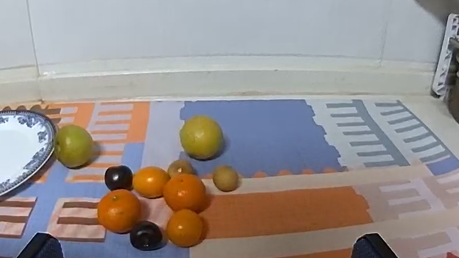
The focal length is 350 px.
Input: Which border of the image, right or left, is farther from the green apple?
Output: Right.
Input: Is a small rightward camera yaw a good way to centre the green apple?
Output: No.
